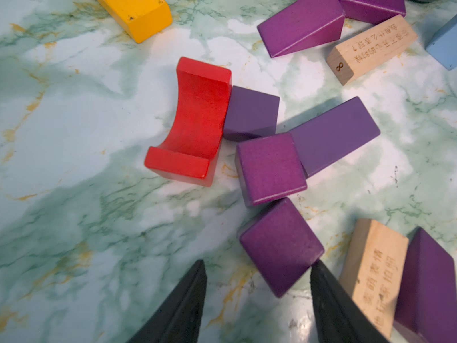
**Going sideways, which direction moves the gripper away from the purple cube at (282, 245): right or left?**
left

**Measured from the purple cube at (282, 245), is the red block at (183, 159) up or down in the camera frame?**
up

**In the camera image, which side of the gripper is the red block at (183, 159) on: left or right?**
left

